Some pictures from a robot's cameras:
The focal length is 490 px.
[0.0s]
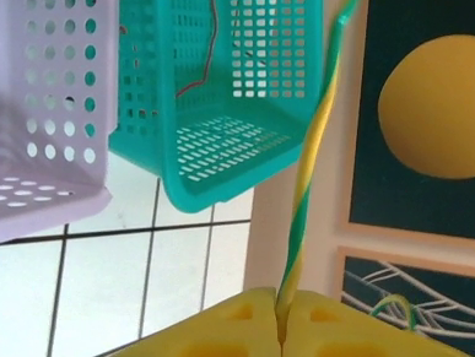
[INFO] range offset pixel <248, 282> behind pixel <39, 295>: 29 cm.
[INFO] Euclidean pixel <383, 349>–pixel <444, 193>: 55 cm.
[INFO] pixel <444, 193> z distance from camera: 57 cm.
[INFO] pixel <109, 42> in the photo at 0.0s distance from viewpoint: 27 cm.
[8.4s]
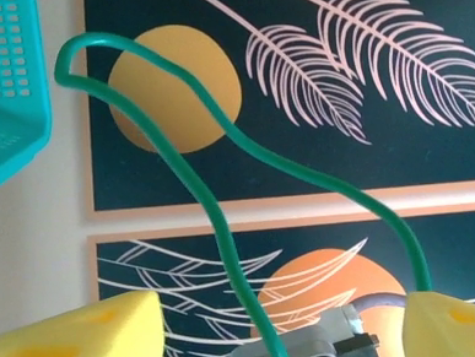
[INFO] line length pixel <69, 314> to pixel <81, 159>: 61 cm.
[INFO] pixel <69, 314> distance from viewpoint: 9 cm.
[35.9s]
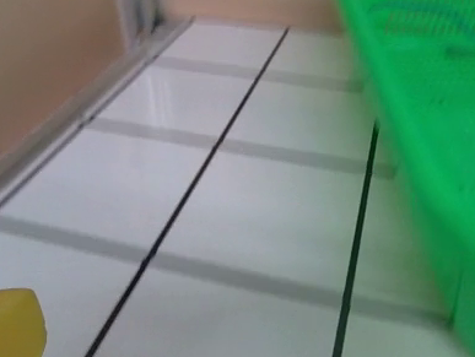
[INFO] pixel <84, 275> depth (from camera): 25 cm.
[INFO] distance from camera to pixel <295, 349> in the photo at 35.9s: 21 cm.
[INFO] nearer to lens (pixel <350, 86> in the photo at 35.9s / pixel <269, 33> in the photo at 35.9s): Pixel <350, 86> in the photo at 35.9s.
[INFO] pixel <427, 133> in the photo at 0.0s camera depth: 58 cm.
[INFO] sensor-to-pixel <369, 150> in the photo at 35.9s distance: 31 cm.
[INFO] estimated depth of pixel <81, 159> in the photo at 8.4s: 66 cm.
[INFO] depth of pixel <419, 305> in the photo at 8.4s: 8 cm.
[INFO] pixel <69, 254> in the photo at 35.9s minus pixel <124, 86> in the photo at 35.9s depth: -14 cm.
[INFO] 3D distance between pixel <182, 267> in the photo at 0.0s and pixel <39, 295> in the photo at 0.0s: 17 cm.
